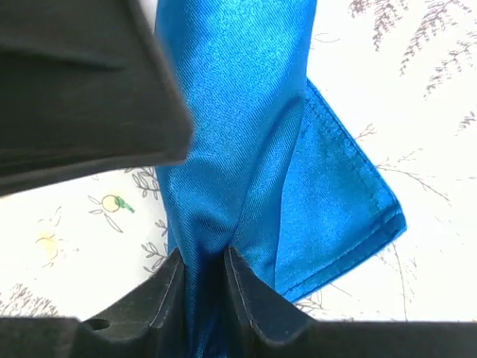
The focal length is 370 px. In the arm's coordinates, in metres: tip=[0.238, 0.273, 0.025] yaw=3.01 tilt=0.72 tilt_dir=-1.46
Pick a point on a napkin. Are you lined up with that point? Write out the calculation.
Napkin: at (238, 118)
Where the gripper would land if lowered vertically: (205, 255)
Error right in the image ≈ 0.014 m
Error up in the image ≈ 0.052 m
Image right, in the arm's axes = (cos(yaw), sin(yaw)) = (cos(3.01), sin(3.01)) = (-0.991, 0.131)
Image up, in the arm's axes = (-sin(yaw), cos(yaw)) = (-0.131, -0.991)
Move = error right × image right + error up × image up = 0.014 × (-0.991, 0.131) + 0.052 × (-0.131, -0.991) = (-0.021, -0.050) m
Goal = tip + move = (0.238, 0.273) + (-0.021, -0.050) = (0.217, 0.223) m
Distance to move = √((-0.021)² + (-0.050)²) = 0.054 m
Lined up (within 0.02 m)? 0.054 ≥ 0.02, so no
